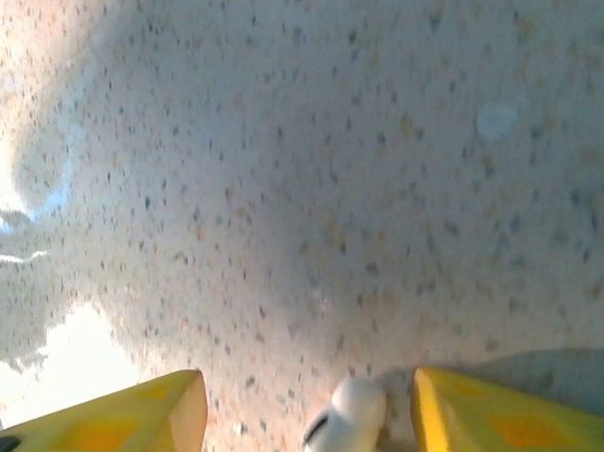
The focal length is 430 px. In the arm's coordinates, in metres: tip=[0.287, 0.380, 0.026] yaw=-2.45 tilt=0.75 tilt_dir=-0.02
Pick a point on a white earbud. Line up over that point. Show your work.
White earbud: pixel (341, 438)
Where the gripper would land: (344, 373)
Offset right in the image ≈ 0.005 m
Offset up in the image ≈ -0.011 m
Image right, in the arm's axes = (cos(yaw), sin(yaw)) = (cos(-2.45), sin(-2.45)) = (-0.770, -0.638)
Image up, in the arm's axes = (-sin(yaw), cos(yaw)) = (0.638, -0.770)
Move = offset right × image right + offset up × image up = 0.005 × (-0.770, -0.638) + (-0.011) × (0.638, -0.770) = (-0.011, 0.005) m
New position = tip + move = (0.287, 0.380) + (-0.011, 0.005) = (0.276, 0.385) m
Length of the move = √((-0.011)² + 0.005²) = 0.012 m
Lined up before the move (within 0.02 m)? 0.012 < 0.02, so yes
